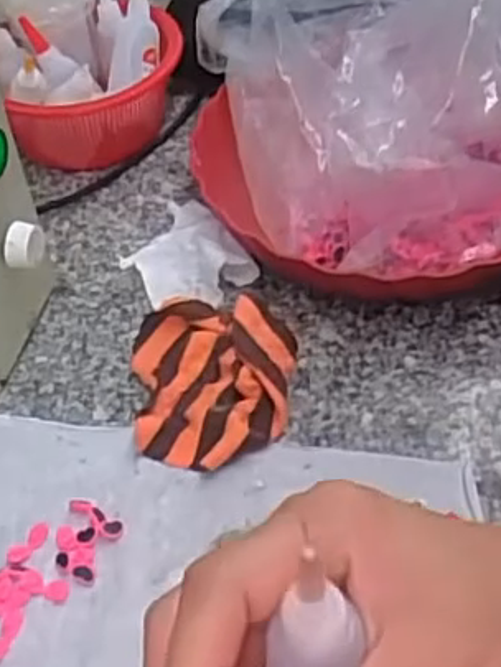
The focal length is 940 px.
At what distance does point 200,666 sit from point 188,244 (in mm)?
398

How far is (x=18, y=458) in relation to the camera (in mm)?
510

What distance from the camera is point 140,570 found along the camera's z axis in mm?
464

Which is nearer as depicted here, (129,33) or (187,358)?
(187,358)

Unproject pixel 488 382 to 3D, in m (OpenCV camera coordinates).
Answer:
(0.130, 0.026, 0.526)

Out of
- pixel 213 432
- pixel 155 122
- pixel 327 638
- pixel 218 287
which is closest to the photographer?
pixel 327 638

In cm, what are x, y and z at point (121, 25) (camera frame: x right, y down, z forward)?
(-9.6, -22.9, 67.6)

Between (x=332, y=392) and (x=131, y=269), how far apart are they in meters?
0.16

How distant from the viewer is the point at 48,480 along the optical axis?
0.50 m

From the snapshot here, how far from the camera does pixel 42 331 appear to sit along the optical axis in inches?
22.40

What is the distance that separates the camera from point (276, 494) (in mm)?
489

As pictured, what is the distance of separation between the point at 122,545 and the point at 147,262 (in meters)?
0.20

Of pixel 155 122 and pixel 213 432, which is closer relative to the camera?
pixel 213 432

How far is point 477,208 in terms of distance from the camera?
1.860 feet

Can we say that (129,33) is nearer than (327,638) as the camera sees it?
No

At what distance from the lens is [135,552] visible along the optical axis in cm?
46.9

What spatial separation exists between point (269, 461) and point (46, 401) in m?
0.14

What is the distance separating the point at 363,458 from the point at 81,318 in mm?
196

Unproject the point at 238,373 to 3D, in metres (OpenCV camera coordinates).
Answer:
(-0.007, 0.021, 0.519)

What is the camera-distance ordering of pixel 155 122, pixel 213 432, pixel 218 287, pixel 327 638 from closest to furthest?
1. pixel 327 638
2. pixel 213 432
3. pixel 218 287
4. pixel 155 122

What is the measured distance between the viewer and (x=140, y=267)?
23.49 inches

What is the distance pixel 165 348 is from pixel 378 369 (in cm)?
12.3

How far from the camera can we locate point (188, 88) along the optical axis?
71.8 centimetres
